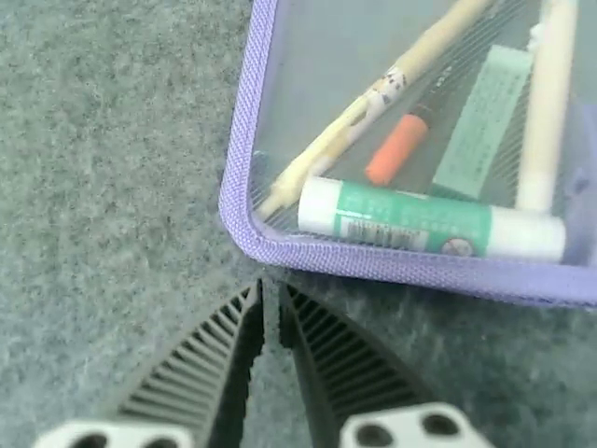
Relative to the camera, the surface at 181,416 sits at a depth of 7.9 cm.
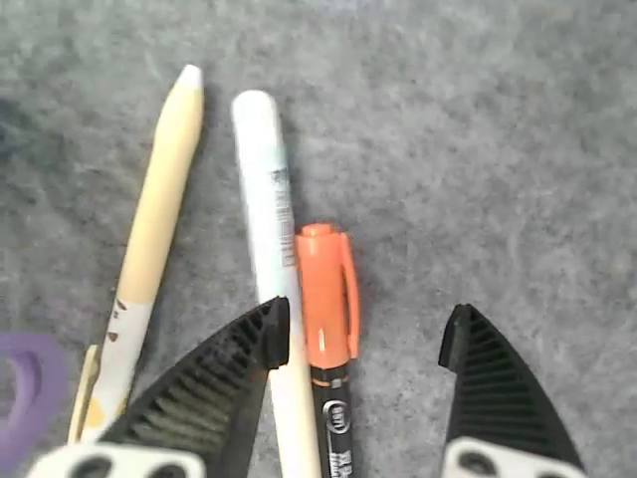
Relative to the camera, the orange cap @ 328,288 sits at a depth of 12.8 cm.
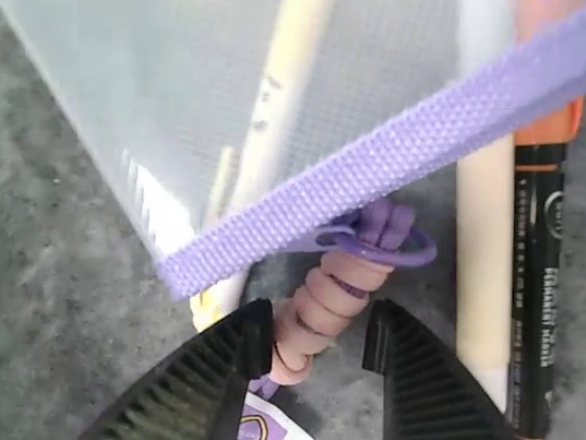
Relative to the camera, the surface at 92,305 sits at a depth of 14.2 cm.
